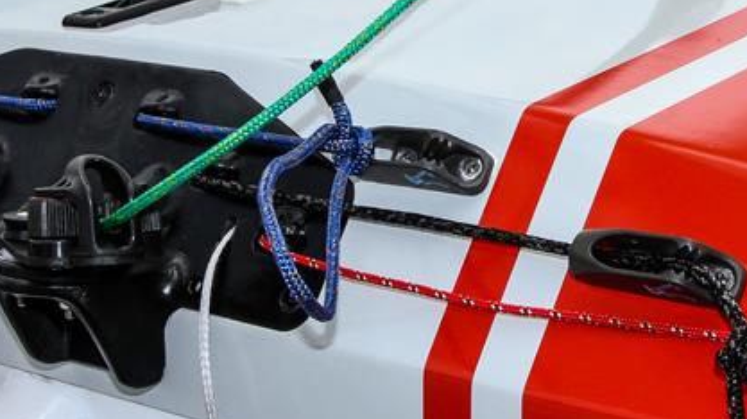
Exceeds 2 centimetres in width: the blue rope knot seen at 346,165? Return a boolean.
True

I'm curious how long the blue rope knot seen at 346,165 is. In centimeters, please.
About 9.4 centimetres.

What width must the gripper clear to close on the black braided line seen at 391,219 (centimeters)?
About 0.5 centimetres.

